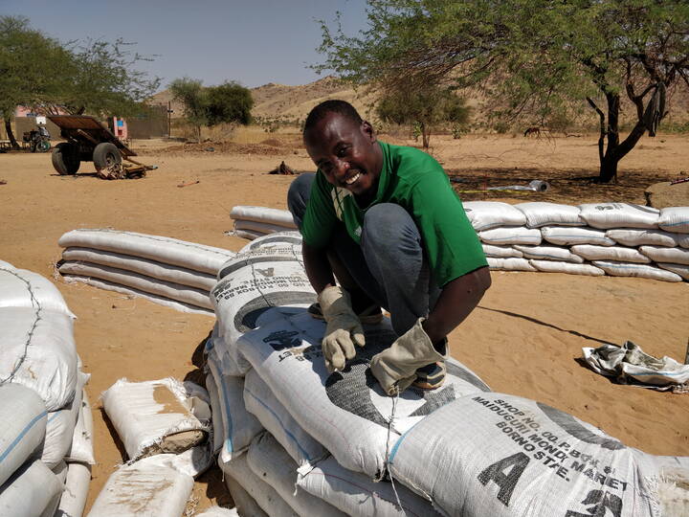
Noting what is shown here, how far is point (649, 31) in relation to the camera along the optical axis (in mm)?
6941

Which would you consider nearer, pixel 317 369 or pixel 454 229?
pixel 454 229

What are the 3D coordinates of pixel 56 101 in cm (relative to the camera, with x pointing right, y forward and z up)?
(-1107, 1972, 602)

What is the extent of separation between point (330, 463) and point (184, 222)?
5350 millimetres

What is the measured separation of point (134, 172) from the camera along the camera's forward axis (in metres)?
10.8

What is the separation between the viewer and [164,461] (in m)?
1.97

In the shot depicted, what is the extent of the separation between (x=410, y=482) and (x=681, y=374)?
2228mm

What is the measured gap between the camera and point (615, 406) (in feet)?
8.61

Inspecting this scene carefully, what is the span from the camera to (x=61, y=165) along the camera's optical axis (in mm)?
10938

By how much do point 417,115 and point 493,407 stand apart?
17866 millimetres

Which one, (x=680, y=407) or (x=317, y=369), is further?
(x=680, y=407)

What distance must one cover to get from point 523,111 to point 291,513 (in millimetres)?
8684

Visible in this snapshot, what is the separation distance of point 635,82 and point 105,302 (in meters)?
9.98

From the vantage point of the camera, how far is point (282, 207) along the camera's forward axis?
24.6ft

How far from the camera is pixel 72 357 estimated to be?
1942 mm

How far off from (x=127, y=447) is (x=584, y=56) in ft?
24.0

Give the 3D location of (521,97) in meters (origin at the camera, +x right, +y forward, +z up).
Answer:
(2.64, 7.66, 2.41)

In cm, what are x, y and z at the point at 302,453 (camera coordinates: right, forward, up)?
(-13, 154, -59)

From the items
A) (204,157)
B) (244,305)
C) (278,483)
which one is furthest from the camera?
(204,157)

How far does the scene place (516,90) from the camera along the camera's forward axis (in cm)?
788

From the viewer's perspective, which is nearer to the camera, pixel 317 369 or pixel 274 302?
pixel 317 369

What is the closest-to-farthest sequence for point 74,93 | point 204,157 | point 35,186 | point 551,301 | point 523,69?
point 551,301 < point 523,69 < point 35,186 < point 204,157 < point 74,93

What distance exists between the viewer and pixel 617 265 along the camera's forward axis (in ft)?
15.6
